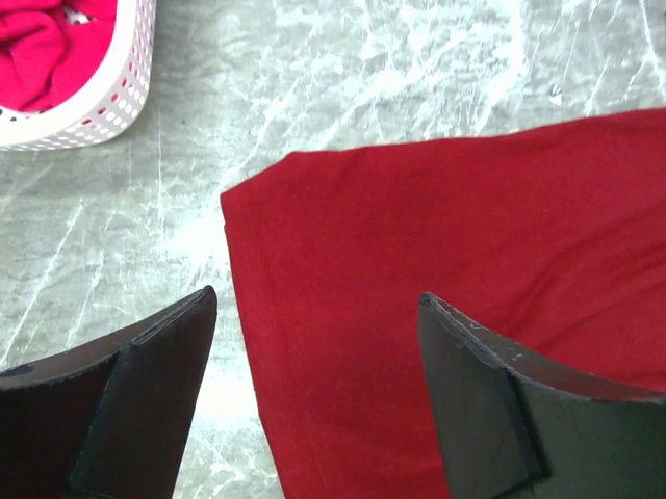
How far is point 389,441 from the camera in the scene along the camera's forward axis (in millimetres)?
293

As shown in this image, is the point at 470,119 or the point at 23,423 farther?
the point at 470,119

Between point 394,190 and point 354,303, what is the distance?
9.1 cm

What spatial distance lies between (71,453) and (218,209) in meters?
0.253

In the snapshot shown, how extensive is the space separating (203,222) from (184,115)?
0.085 metres

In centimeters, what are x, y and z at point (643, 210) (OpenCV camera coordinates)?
(24.5, -3.3, 31.6)

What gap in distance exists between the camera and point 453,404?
0.106m

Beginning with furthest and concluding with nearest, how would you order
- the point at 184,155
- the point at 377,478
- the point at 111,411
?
the point at 184,155
the point at 377,478
the point at 111,411

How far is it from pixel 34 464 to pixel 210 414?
25.3 cm

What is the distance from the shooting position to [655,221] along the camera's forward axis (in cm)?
31.5

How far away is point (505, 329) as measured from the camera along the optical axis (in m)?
0.304

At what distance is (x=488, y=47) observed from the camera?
327mm

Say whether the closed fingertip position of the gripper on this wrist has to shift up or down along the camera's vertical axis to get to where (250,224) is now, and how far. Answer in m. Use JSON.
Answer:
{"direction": "up", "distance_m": 0.039}

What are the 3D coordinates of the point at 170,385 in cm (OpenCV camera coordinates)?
(-4.3, 3.6, 10.9)

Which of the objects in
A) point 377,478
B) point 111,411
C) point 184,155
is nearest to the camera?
point 111,411

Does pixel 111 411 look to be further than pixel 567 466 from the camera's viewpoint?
Yes

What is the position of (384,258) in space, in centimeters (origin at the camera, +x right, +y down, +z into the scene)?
(4.0, 0.5, 30.8)

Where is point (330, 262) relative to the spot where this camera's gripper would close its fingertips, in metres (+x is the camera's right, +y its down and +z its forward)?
(0.005, -0.010, 0.157)

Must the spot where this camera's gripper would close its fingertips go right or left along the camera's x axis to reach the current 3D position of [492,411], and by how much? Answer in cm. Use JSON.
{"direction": "right", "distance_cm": 3.8}

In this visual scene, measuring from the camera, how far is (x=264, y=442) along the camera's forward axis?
29.7cm

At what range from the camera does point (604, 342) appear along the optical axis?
307 mm

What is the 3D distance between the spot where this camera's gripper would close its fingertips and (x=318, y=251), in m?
0.159

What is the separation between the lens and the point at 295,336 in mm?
301

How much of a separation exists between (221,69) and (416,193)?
182 millimetres

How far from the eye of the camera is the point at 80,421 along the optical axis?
7.1 centimetres

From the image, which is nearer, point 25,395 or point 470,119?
point 25,395

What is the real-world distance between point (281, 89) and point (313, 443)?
0.879ft
